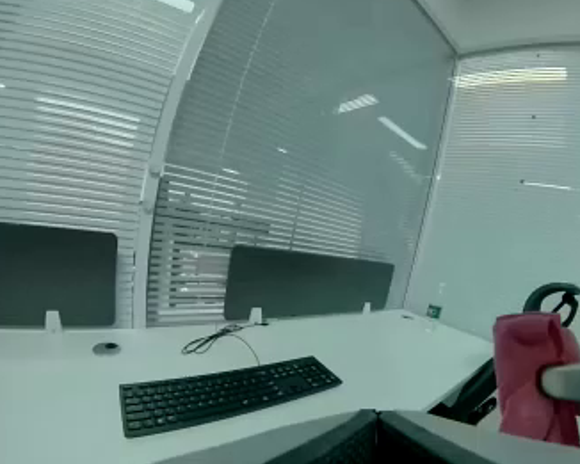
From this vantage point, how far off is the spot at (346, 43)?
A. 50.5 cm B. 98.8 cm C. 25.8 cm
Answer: B
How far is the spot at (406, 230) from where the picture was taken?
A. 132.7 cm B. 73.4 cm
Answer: A
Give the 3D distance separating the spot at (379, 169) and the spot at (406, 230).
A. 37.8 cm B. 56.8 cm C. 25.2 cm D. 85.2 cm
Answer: A
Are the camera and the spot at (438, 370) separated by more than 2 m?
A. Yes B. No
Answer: B
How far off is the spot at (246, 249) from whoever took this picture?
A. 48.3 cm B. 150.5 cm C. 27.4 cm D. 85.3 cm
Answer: D
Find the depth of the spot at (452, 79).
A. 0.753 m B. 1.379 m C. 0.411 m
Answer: B
